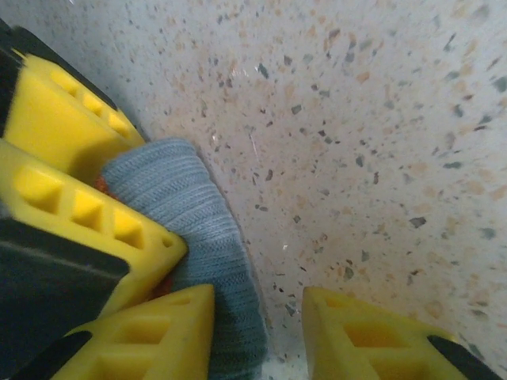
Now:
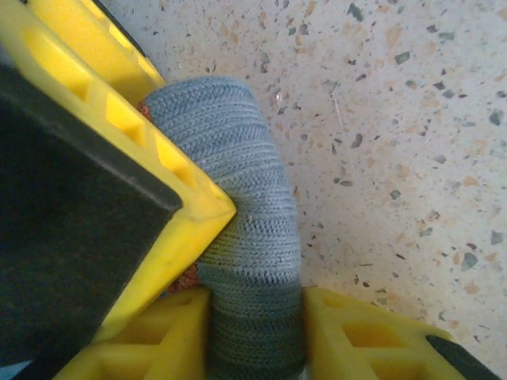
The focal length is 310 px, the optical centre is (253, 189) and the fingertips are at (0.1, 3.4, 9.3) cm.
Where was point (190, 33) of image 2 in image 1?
[152, 82]
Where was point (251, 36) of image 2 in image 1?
[193, 87]
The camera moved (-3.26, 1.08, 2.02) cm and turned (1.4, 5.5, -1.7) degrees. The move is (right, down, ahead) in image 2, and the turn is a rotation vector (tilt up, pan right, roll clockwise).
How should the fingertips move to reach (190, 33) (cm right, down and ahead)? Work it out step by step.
Match in image 1: (152, 82)
Lens distortion: small
Corrected for the turn = (152, 82) rotated by (-1.4, -5.5, 1.7) degrees = (122, 83)
Disparity in x = 122 - 190 = -68 px
Pixels from centre = 122 - 253 = -131 px
Depth = (focal length * move right - pixels from centre * move ahead) / disparity = (310 * (-3.26) - (-131) * 2.02) / (-68) = (-1010.6 - (-264.62)) / (-68) = -745.98 / (-68) = 11.0 cm
Right of the camera = (x - centre x) * depth / focal length = (190 - 253) * 11.0 / 310 = -2.2 cm
Down from the camera = (y - centre y) * depth / focal length = (33 - 189) * 11.0 / 310 = -5.5 cm
From the fingertips = (right, down, depth) - fingertips = (-2.2, -5.5, 11.0) - (0.1, 3.4, 9.3) = (-2.3, -8.9, 1.7) cm
If I closed now, would that point be between the fingertips? no
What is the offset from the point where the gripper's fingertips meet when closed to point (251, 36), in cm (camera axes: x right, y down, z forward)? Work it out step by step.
Match in image 1: (193, 87)
Lens distortion: small
Corrected for the turn = (193, 87) rotated by (-1.4, -5.5, 1.7) degrees = (165, 91)
Disparity in x = 165 - 251 = -86 px
Pixels from centre = 165 - 253 = -88 px
Depth = (focal length * move right - pixels from centre * move ahead) / disparity = (310 * (-3.26) - (-88) * 2.02) / (-86) = (-1010.6 - (-177.76)) / (-86) = -832.84 / (-86) = 9.7 cm
Right of the camera = (x - centre x) * depth / focal length = (251 - 253) * 9.7 / 310 = -0.1 cm
Down from the camera = (y - centre y) * depth / focal length = (36 - 189) * 9.7 / 310 = -4.8 cm
From the fingertips = (right, down, depth) - fingertips = (-0.1, -4.8, 9.7) - (0.1, 3.4, 9.3) = (-0.2, -8.2, 0.4) cm
If I closed now, would that point be between the fingertips? no
